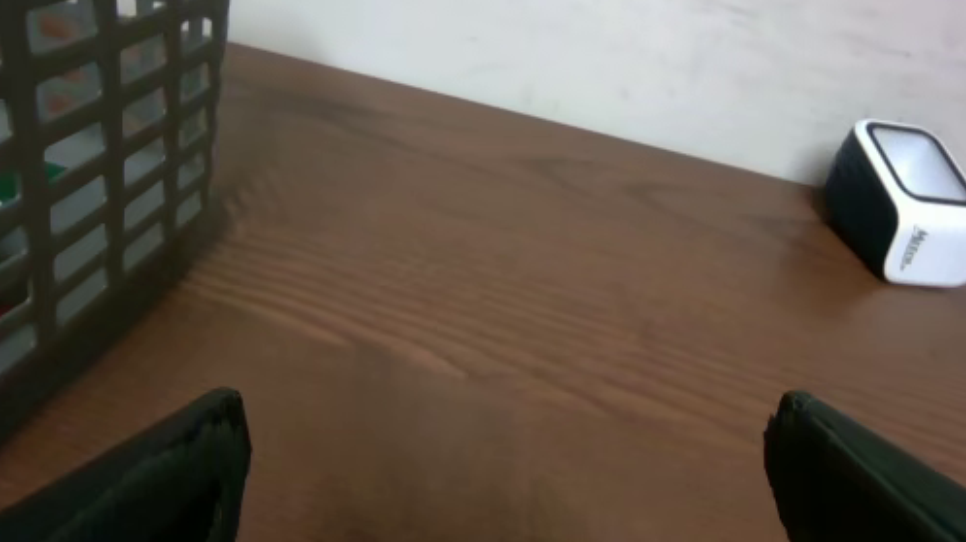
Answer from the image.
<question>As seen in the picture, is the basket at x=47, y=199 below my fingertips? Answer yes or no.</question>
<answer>No</answer>
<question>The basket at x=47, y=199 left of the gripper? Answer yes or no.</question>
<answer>Yes</answer>
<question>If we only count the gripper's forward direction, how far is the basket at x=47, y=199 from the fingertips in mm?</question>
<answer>Roughly 114 millimetres</answer>
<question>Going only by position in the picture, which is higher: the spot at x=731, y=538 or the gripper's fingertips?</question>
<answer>The gripper's fingertips</answer>
